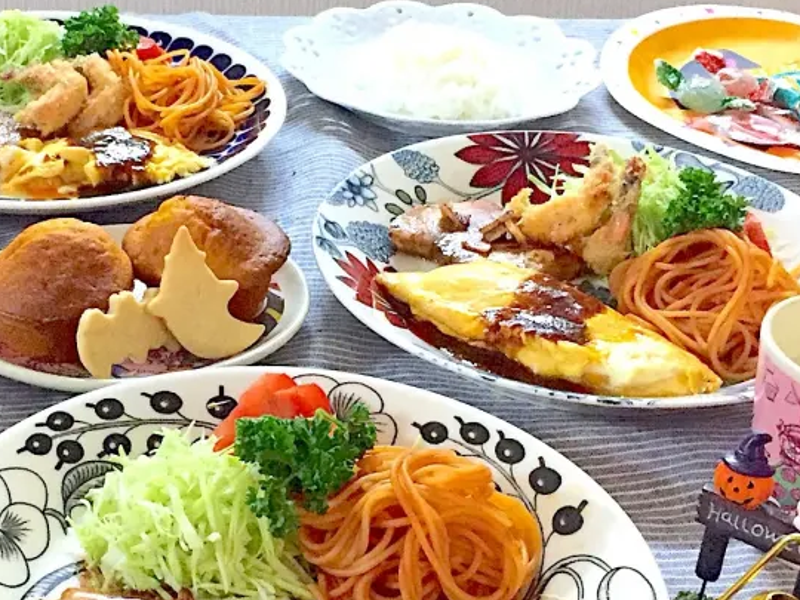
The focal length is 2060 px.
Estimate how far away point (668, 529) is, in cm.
78.3
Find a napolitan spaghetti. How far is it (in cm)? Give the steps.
Location: (418, 544)
Edge pixels: (305, 556), (537, 529)
Size in the image = √((537 - 305)² + (556 - 529)²) = 234 px
Physical size ≈ 8.3 cm
Distance = focal length × physical size / size in the image = 2060 × 8.3 / 234 = 73.1 cm
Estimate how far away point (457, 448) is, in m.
0.770
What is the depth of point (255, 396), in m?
0.778
